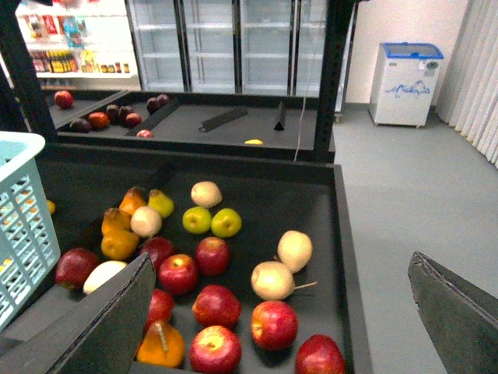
Query: lateral offset of the basket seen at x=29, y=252 from the end effector's fingertips.
Result: It's 293 mm to the left.
Query: gripper pushed 600 mm where it points... still short of the basket? (yes/no)
Result: No.
